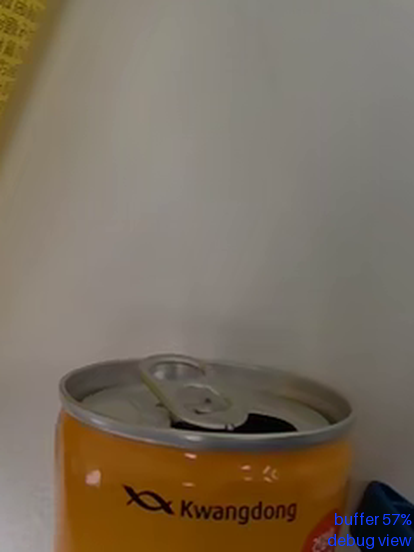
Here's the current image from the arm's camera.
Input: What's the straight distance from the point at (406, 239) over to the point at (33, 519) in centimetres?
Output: 11.2
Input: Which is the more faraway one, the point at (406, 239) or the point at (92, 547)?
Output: point at (406, 239)
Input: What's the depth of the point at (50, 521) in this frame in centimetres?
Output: 16.5
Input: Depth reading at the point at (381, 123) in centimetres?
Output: 13.5
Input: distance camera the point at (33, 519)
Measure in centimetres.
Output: 16.7
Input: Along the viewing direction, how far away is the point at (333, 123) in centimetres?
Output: 13.8
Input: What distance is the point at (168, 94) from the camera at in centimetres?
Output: 14.9
